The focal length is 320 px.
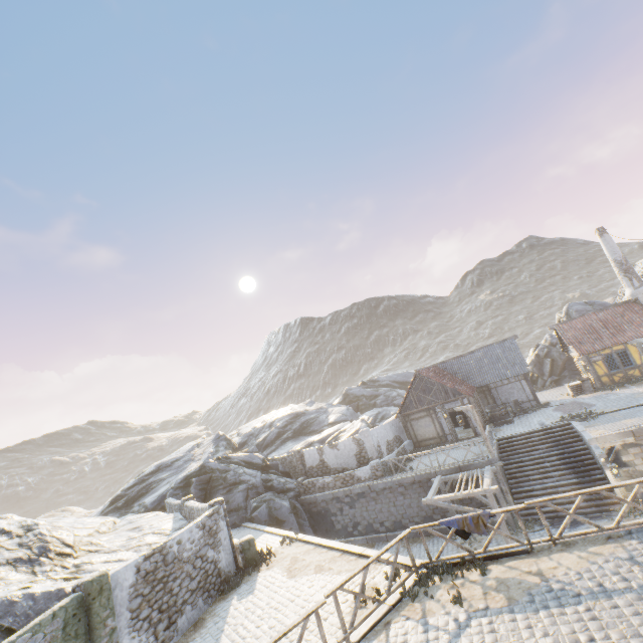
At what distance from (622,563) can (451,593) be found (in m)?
4.09

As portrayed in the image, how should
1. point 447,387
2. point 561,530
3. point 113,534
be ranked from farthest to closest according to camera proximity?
point 447,387
point 113,534
point 561,530

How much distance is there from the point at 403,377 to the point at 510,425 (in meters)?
23.8

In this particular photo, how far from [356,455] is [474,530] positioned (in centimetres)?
1410

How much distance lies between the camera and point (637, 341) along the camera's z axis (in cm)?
2342

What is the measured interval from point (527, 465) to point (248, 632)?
17.2 m

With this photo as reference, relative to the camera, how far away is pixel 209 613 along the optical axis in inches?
466

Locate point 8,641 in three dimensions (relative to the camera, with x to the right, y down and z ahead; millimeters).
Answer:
(-7278, 7442, 7477)

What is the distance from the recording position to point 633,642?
5.78 metres

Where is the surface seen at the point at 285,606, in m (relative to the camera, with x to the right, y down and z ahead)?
(-1.18, 9.39, 10.60)

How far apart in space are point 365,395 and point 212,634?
35.8m

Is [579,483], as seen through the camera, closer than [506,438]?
Yes

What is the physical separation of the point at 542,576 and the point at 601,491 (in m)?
2.87

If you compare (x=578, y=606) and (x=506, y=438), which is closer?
(x=578, y=606)

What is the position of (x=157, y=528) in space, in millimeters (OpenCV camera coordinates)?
(-9149, 11555, 17906)

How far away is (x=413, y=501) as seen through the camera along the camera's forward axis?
19859 mm

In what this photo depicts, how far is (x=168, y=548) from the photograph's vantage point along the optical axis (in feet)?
38.6

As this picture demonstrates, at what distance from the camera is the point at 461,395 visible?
79.8 feet

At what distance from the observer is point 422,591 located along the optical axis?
29.7ft

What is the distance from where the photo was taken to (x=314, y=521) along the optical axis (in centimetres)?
2292

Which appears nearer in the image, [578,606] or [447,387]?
[578,606]

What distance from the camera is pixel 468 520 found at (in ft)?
32.0

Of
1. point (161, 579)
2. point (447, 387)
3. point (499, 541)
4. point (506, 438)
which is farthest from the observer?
point (447, 387)
